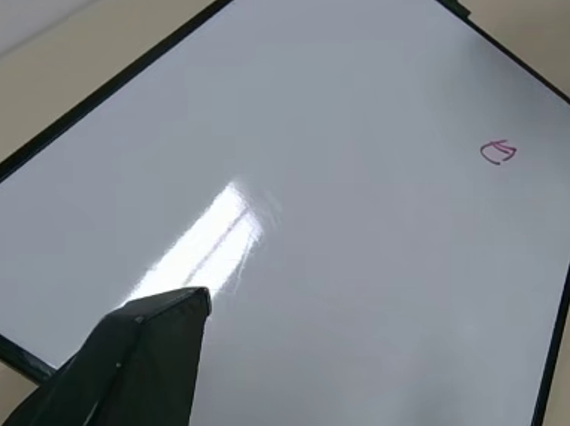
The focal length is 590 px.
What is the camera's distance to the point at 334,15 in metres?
0.275

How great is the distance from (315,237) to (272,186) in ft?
0.078

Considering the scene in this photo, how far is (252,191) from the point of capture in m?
0.208

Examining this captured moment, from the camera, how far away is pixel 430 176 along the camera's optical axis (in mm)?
248

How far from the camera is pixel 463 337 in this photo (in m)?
0.208

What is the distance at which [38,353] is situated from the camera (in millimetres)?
151

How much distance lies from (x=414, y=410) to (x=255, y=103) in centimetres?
12.7

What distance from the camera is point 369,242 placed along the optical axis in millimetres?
217

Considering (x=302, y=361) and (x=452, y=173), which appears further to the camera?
(x=452, y=173)

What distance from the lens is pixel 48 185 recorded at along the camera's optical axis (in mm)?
178

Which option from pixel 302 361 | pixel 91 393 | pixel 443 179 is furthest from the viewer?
pixel 443 179

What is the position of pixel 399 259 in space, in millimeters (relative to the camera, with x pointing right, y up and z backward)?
(43, -18, -217)

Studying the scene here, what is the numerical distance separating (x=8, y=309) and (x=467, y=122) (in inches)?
8.24

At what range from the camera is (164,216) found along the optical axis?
18.9 cm

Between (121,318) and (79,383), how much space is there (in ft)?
0.048

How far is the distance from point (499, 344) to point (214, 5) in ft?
0.574

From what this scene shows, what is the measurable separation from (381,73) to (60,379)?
0.745ft

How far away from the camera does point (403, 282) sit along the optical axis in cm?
21.3

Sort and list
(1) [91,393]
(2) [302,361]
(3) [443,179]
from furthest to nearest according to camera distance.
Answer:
(3) [443,179]
(2) [302,361]
(1) [91,393]

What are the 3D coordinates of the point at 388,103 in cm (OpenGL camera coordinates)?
(4.6, 4.8, -26.1)

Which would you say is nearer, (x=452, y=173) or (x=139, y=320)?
(x=139, y=320)

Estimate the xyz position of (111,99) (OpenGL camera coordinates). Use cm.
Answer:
(-5.6, 3.7, -20.3)

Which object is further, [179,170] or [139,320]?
[179,170]
